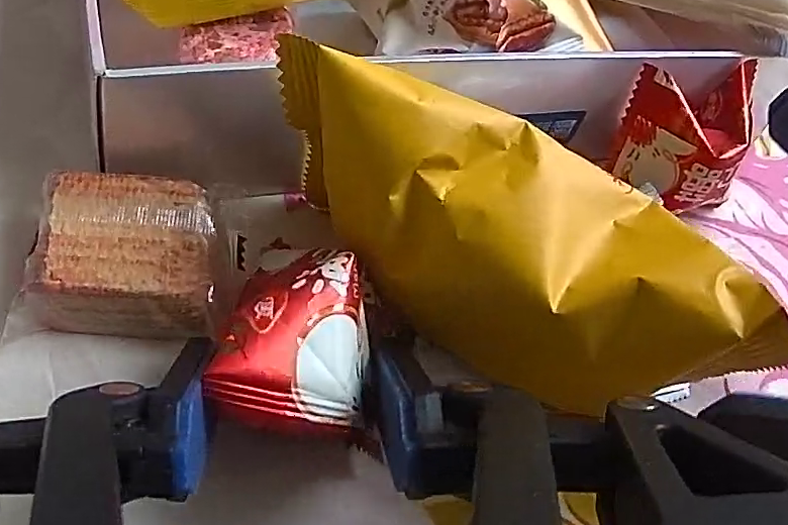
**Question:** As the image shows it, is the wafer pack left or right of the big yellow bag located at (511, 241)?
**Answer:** left

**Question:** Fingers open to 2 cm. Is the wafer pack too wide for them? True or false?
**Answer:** true

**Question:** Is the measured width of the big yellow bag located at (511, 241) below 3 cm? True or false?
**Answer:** false

